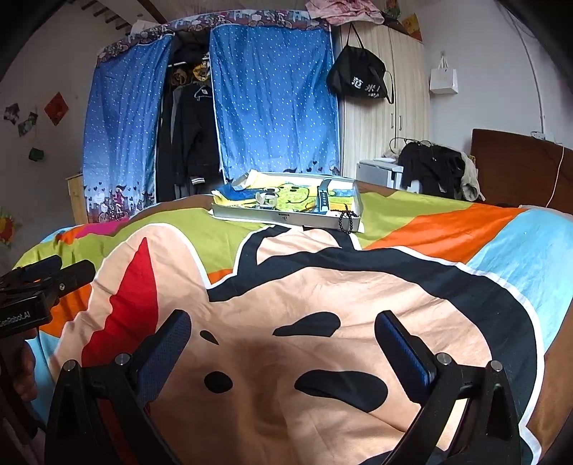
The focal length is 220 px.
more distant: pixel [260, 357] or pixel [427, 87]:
pixel [427, 87]
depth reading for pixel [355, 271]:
15.2 inches
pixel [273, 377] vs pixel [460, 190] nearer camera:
pixel [273, 377]
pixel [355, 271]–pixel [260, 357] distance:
9.0 inches
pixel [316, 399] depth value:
7.1 inches
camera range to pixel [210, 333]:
10.7 inches
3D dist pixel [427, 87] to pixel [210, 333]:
72.5 inches
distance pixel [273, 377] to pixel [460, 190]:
43.6 inches
